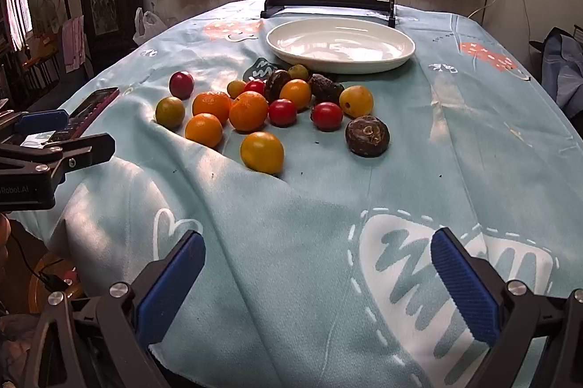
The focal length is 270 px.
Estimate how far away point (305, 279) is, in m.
0.14
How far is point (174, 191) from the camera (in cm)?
21.0
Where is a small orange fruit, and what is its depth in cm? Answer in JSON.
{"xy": [203, 129], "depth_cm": 24.8}
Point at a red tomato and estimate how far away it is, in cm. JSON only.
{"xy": [326, 115], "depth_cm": 27.9}
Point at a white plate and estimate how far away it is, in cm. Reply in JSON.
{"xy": [343, 46], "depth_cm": 47.4}
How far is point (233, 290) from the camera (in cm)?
14.8
